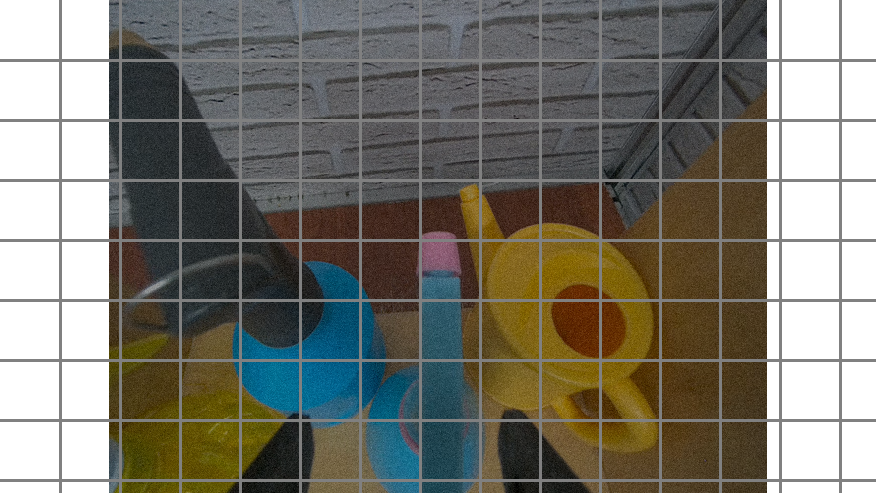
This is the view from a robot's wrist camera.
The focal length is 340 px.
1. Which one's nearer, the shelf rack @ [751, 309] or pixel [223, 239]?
pixel [223, 239]
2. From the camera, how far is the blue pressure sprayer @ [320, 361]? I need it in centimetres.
18.5 cm
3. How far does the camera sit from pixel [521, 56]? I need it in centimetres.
37.0 cm
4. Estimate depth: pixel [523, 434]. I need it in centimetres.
8.4 cm
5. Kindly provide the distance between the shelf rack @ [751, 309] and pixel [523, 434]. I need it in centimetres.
13.0 cm
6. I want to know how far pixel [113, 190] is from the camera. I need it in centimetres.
41.1 cm
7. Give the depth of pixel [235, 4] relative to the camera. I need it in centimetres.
27.8 cm
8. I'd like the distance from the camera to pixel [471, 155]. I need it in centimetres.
47.7 cm
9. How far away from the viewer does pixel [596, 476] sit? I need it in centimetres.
7.1 cm
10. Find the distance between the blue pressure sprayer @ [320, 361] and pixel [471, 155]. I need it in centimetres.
36.0 cm
